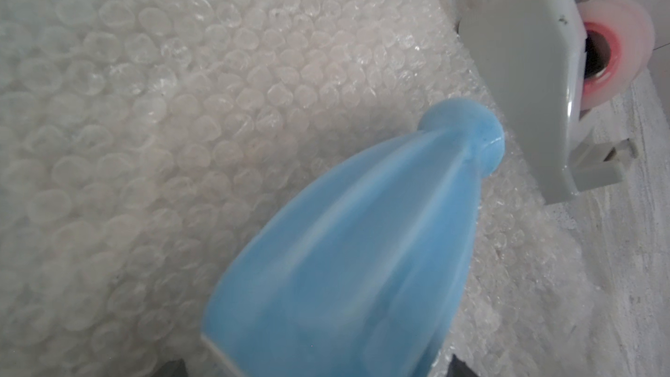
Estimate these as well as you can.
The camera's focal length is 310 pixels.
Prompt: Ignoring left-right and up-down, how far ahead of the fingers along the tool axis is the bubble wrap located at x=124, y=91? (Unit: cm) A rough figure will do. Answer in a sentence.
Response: In the gripper's forward direction, the gap from the tips to the bubble wrap located at x=124, y=91 measures 4 centimetres.

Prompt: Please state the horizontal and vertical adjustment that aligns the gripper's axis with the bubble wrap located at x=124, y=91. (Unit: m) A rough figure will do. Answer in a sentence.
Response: The in-plane displacement from the gripper axis to the bubble wrap located at x=124, y=91 amounts to 0.06 metres to the left and 0.07 metres up.

